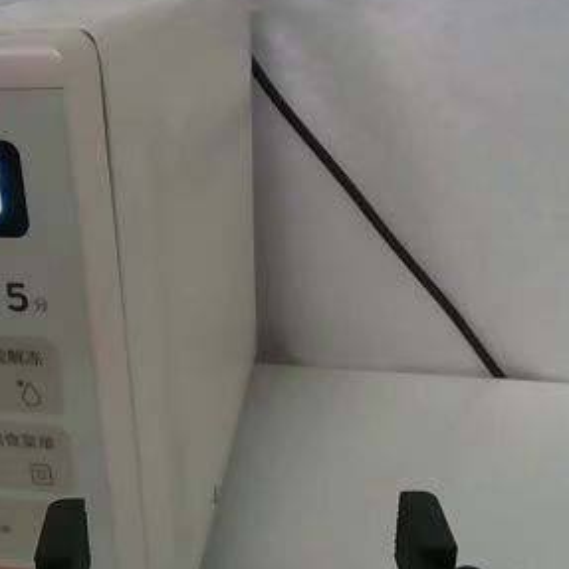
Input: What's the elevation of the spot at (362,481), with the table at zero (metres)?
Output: about 0.000 m
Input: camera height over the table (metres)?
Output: about 0.274 m
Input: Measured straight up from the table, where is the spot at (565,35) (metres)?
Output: about 0.213 m
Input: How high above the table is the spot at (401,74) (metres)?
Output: about 0.193 m
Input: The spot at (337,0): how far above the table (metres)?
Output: about 0.233 m
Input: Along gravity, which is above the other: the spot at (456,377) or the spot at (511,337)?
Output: the spot at (511,337)
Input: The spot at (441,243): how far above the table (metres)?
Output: about 0.091 m
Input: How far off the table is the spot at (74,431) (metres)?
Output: about 0.153 m
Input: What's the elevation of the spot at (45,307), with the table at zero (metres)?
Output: about 0.190 m
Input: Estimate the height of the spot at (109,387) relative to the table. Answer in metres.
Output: about 0.165 m
